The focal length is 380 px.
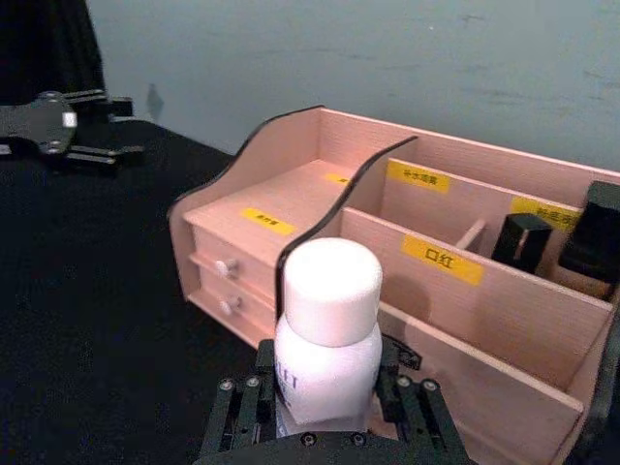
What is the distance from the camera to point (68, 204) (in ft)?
1.61

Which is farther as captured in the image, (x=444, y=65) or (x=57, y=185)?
(x=57, y=185)

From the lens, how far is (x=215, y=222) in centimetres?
28.9

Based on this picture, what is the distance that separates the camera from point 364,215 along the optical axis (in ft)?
0.85

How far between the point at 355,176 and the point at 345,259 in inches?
6.15

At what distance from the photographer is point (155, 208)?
0.49m

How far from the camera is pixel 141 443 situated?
0.753ft

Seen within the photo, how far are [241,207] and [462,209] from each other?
0.17m

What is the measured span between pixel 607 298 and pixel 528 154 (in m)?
0.12

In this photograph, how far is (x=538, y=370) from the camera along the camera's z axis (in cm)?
22.2

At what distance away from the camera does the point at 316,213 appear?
30.5 cm

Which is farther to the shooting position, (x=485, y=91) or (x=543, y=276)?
(x=485, y=91)

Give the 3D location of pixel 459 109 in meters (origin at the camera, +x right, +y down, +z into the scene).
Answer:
(0.151, -0.121, 0.376)

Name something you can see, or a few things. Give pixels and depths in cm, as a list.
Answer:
- bottle (329, 330): 12.4 cm

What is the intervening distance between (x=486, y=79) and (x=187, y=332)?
34.6 centimetres

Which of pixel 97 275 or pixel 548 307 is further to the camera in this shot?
pixel 97 275

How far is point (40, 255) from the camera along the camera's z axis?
1.292 feet

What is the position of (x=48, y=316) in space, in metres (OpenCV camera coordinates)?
(-0.218, 0.071, 0.319)
